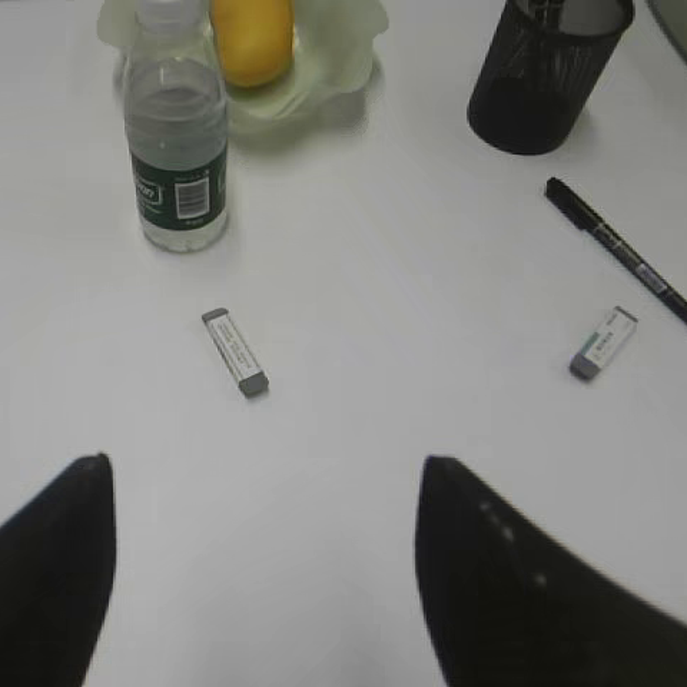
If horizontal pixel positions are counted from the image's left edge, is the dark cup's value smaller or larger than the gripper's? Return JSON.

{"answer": "larger"}

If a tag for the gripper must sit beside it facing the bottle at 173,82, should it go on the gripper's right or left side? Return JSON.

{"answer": "left"}

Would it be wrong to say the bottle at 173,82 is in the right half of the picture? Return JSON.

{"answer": "yes"}

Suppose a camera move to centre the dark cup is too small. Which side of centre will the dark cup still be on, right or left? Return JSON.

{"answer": "right"}

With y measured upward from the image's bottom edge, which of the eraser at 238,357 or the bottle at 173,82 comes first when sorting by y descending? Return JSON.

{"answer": "the bottle"}

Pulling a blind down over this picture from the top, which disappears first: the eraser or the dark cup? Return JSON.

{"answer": "the dark cup"}

